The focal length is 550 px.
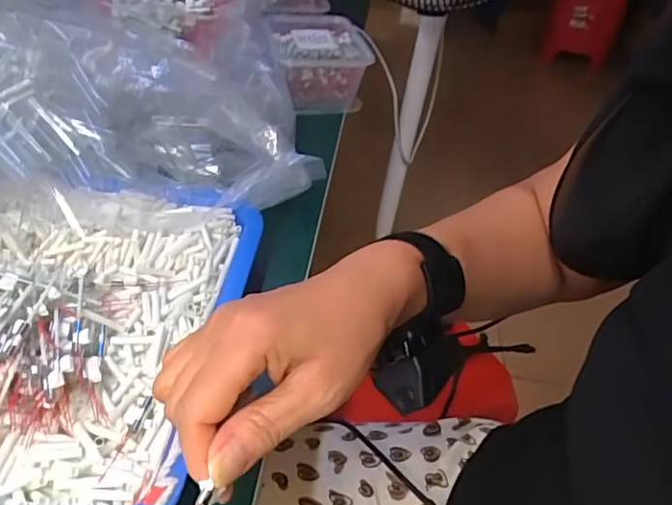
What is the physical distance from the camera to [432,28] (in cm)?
91.7

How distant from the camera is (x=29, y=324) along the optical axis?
303 mm

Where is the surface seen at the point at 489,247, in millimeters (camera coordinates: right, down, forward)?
(99, -3, 362)

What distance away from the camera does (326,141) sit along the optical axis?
2.393 ft

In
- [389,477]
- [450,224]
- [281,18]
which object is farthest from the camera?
[281,18]

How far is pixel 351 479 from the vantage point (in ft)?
1.51

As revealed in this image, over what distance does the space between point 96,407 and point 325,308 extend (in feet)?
0.49

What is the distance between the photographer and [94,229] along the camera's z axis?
40.2 centimetres

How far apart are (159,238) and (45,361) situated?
13.3cm

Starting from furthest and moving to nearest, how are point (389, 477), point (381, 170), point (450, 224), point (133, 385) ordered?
point (381, 170) > point (389, 477) > point (450, 224) > point (133, 385)

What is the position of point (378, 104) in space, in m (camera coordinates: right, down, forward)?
(0.094, -0.332, 1.243)

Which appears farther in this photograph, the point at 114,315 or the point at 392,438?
the point at 392,438

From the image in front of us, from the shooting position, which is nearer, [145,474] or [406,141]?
[145,474]

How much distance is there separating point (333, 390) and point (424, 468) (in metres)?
0.26

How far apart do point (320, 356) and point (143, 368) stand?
14.2cm

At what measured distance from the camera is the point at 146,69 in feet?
1.27

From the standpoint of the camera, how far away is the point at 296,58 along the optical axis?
25.13 inches

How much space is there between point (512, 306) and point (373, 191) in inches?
45.97

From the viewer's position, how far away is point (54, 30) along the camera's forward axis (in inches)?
15.31

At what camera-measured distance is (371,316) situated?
0.27 m

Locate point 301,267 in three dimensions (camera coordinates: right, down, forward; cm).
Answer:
(-3.5, 1.5, 55.0)

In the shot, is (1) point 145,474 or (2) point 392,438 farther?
(2) point 392,438

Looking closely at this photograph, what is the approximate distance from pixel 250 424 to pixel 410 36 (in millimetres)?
2113
